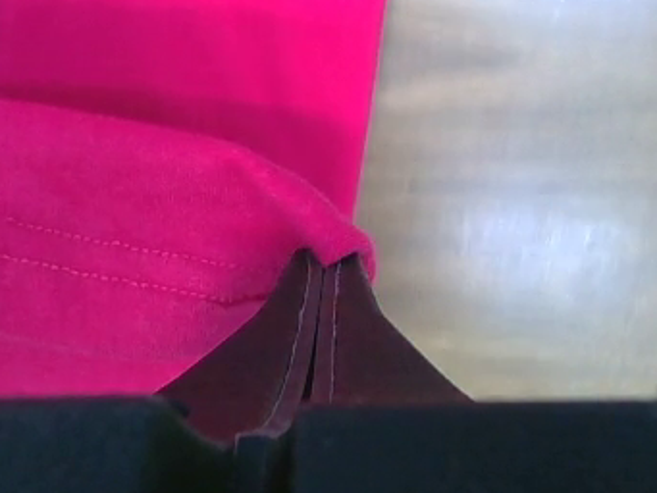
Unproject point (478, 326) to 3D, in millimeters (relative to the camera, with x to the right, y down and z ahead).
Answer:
(46, 24, 232)

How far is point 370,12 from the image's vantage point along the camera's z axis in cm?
19.6

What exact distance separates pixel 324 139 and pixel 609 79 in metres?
0.08

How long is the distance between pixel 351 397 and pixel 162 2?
0.476 ft

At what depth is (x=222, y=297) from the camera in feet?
0.52

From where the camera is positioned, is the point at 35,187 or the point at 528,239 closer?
the point at 35,187

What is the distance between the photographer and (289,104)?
20.1cm

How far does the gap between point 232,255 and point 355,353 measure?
6.8 centimetres

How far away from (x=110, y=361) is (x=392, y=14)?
115 millimetres

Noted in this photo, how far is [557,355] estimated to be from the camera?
0.23m

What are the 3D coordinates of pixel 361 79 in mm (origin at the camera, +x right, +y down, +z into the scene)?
(9, -45, 201)

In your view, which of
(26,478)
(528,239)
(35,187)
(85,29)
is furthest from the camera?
(528,239)

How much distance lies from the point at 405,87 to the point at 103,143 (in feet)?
0.29

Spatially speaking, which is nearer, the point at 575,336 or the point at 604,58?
the point at 604,58

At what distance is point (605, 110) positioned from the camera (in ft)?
0.69

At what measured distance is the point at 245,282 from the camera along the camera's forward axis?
0.16 m

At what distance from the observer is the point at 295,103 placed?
0.20m

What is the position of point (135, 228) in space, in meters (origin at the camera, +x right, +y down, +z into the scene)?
(-0.041, -0.004, 0.162)

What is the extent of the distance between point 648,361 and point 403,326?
0.08m

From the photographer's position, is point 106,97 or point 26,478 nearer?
point 26,478

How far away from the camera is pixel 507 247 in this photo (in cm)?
22.4

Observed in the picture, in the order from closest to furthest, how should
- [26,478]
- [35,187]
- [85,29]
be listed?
[26,478], [35,187], [85,29]

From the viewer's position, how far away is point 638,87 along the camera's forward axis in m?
0.21
